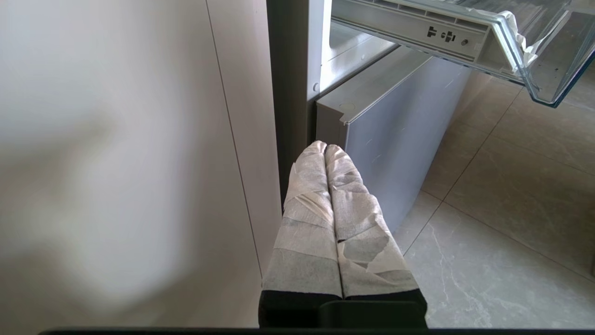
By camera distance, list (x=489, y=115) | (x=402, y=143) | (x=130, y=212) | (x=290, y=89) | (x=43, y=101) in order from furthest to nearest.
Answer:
(x=489, y=115) → (x=402, y=143) → (x=290, y=89) → (x=130, y=212) → (x=43, y=101)

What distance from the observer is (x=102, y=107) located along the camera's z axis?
0.664ft

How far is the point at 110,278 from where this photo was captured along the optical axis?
27.0cm

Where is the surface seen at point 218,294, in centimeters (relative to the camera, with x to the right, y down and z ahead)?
(-11.6, 18.0, 44.4)

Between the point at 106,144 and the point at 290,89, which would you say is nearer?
the point at 106,144

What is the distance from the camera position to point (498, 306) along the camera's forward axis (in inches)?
37.48

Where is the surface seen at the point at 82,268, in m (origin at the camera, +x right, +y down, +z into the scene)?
(-0.175, 0.078, 0.244)

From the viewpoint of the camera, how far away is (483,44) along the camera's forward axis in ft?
0.919

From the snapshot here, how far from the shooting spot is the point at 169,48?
22.0 centimetres

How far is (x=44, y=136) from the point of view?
184 mm

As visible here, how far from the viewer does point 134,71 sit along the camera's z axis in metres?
0.208

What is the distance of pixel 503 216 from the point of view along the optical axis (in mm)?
1167

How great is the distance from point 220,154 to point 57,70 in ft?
0.514

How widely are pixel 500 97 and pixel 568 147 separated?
430mm

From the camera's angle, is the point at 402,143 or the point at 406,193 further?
the point at 406,193

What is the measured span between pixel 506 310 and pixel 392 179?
67.2 centimetres

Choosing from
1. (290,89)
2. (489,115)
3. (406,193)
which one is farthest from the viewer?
(489,115)

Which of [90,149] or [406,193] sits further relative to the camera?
[406,193]

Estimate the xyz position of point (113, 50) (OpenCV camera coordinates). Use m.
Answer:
(-0.118, -0.078, 0.192)

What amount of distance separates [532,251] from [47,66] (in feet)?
4.500

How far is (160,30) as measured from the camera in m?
0.209

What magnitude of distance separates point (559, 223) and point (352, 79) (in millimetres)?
1224

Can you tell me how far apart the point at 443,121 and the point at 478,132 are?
2.717 ft
